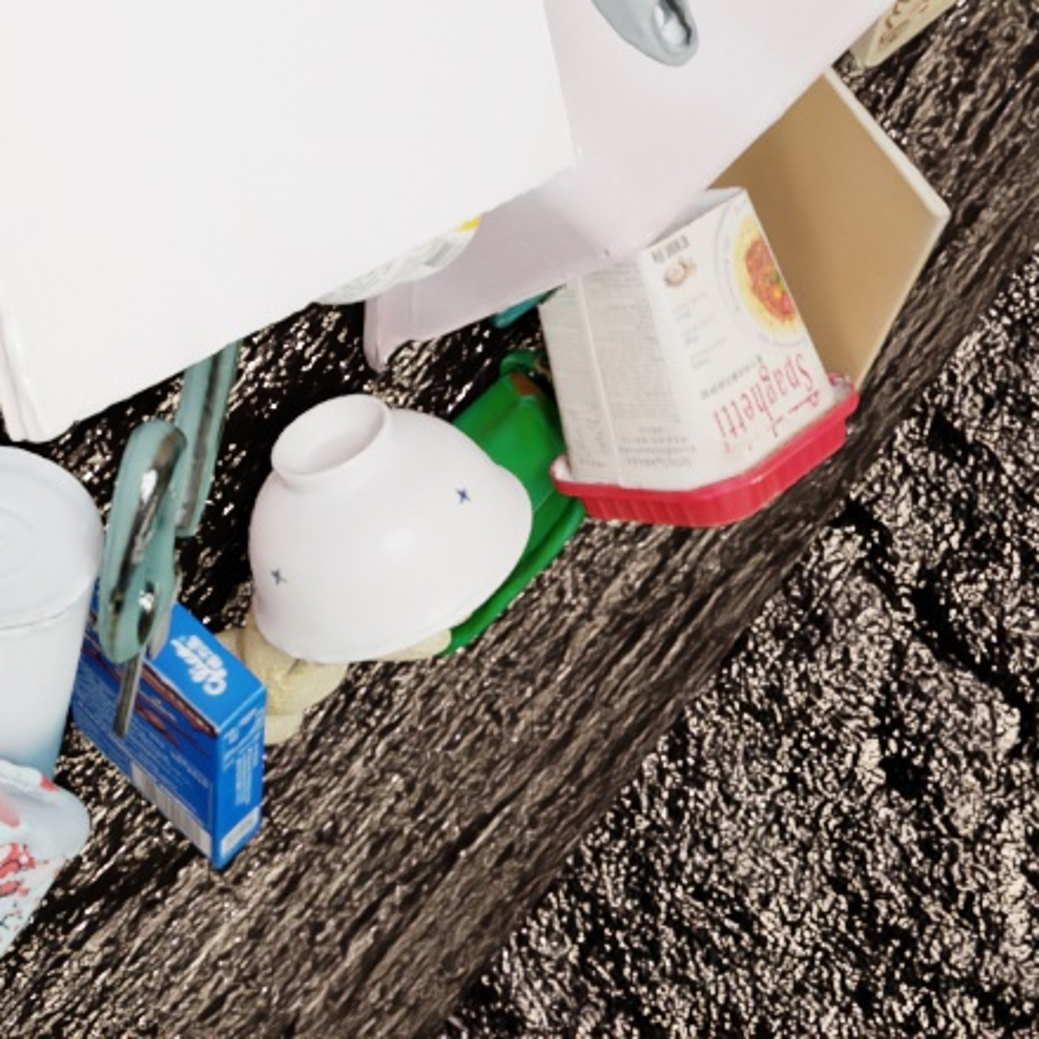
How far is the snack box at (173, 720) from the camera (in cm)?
80.1
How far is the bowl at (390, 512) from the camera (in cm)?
84.5
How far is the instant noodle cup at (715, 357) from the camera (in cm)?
95.8
